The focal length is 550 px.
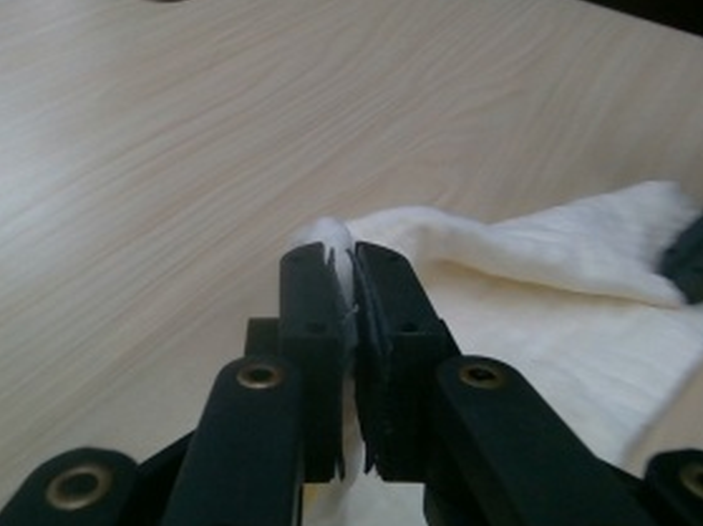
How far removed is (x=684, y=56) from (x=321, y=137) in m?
0.311

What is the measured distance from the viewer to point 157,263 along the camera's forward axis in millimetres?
228

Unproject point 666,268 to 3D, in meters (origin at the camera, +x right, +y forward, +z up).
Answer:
(0.132, 0.248, -0.002)

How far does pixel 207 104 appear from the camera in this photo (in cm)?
31.5

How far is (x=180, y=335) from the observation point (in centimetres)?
20.6

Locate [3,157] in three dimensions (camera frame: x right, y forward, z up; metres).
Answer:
(-0.178, 0.260, 0.054)

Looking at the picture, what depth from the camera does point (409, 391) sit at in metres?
0.073

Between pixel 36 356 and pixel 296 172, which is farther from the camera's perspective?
pixel 296 172

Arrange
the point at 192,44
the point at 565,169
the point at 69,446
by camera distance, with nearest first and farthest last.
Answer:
the point at 69,446 → the point at 565,169 → the point at 192,44

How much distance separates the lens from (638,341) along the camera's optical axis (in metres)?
0.235

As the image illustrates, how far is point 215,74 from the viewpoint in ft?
1.112

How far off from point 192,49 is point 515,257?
0.839 feet

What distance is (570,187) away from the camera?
12.06 inches

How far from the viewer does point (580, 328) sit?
236 millimetres

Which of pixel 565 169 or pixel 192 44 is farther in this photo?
pixel 192 44

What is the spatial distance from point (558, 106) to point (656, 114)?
0.212 feet

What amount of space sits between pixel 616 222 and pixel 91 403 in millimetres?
240

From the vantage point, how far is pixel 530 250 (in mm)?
237

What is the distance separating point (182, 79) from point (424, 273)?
20.1cm

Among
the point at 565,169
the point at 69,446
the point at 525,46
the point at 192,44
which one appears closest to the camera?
the point at 69,446

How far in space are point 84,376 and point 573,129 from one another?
0.305 metres

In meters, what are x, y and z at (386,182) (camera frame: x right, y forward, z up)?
(0.017, 0.287, 0.042)

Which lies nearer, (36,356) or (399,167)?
(36,356)
